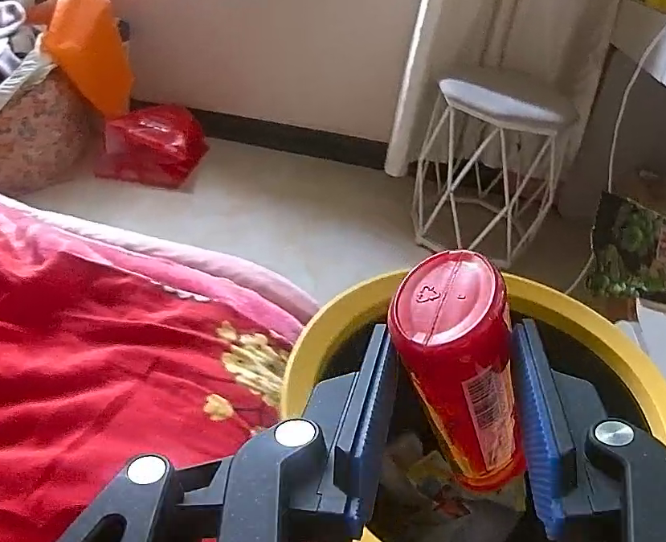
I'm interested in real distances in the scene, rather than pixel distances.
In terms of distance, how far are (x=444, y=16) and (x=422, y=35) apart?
0.074 m

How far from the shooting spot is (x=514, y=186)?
1361 millimetres

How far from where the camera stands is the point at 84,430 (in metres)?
0.258

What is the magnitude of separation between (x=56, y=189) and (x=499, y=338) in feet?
5.033

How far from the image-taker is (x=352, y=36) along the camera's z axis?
1.330m

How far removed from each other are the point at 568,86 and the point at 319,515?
1.392m

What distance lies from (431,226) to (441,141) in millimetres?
240

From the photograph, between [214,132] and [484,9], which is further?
[214,132]

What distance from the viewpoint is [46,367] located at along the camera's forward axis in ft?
0.942

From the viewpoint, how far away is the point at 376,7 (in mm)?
1258

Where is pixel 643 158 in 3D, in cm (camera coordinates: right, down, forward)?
(90.6, -32.6, 122.6)

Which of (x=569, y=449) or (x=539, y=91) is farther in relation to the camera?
(x=539, y=91)

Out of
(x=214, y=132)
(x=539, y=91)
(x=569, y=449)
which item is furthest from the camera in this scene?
(x=214, y=132)

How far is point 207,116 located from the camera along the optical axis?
160.1cm

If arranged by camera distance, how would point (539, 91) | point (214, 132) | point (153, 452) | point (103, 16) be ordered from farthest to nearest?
point (214, 132)
point (103, 16)
point (539, 91)
point (153, 452)

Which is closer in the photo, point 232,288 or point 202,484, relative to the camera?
point 202,484

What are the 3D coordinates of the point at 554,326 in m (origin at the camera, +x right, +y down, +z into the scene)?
(0.173, 0.047, 0.363)

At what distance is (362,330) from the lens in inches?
13.60

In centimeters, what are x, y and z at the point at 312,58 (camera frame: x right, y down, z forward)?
(-8.1, -63.3, 140.2)

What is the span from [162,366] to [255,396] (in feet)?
0.210

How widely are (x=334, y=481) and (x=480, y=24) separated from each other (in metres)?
1.299

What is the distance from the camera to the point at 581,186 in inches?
53.52

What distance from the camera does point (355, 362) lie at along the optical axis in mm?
341
